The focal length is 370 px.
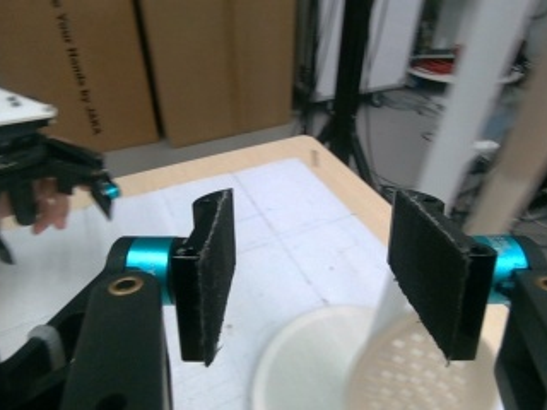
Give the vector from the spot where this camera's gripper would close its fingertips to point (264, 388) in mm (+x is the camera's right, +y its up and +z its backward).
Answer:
(-18, -172, -247)

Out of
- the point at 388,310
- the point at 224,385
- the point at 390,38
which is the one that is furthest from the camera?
the point at 390,38

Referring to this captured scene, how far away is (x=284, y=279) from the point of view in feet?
1.581

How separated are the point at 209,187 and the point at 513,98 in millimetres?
2882

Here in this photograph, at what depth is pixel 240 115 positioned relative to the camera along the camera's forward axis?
206.7 centimetres

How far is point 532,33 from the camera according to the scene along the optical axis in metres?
2.835

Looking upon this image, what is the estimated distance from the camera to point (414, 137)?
7.162 feet

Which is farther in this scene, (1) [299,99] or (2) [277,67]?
(1) [299,99]

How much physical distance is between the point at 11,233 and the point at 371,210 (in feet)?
1.820

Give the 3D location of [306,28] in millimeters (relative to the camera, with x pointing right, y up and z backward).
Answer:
(194, 1029, -2150)

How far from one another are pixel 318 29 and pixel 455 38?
74.73 inches

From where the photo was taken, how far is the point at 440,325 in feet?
0.261

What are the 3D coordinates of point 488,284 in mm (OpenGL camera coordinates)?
(40, -15, -70)

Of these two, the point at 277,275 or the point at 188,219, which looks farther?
the point at 188,219

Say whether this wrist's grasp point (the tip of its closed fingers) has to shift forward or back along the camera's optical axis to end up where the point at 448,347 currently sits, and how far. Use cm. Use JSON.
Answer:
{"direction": "back", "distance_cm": 3.6}

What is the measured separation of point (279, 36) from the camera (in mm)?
1921

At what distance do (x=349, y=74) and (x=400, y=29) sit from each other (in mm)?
1206

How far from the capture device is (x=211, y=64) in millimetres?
1828

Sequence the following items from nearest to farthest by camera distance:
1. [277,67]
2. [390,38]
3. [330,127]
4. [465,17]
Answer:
[330,127], [277,67], [390,38], [465,17]

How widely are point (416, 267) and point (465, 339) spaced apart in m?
0.020

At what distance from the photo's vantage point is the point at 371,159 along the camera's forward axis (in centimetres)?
199.5

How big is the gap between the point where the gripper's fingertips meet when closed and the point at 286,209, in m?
0.483

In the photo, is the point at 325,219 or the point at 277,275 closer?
the point at 277,275

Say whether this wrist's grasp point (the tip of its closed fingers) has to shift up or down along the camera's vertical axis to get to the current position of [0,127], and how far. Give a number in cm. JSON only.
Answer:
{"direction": "up", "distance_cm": 7.2}

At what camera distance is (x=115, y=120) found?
6.118ft

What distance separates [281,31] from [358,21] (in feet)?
2.312

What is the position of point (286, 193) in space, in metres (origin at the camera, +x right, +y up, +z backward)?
(0.022, 0.019, -0.629)
